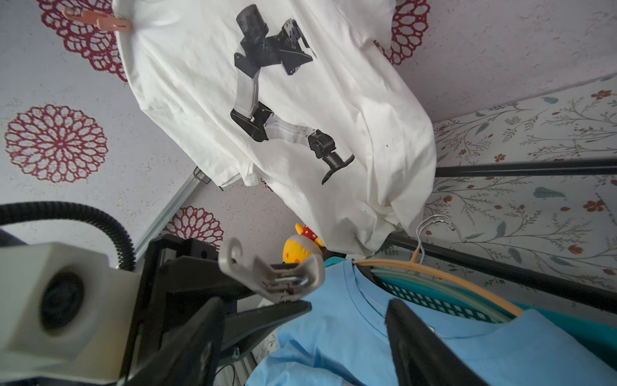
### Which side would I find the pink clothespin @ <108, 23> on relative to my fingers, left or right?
left

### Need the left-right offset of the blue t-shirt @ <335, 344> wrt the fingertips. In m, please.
0.036 m to the right

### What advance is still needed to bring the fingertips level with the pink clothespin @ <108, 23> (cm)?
31.1 cm

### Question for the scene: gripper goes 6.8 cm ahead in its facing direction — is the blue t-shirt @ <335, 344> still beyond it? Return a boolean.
true

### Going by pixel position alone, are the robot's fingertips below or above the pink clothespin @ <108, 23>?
below

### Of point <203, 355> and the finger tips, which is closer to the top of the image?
the finger tips

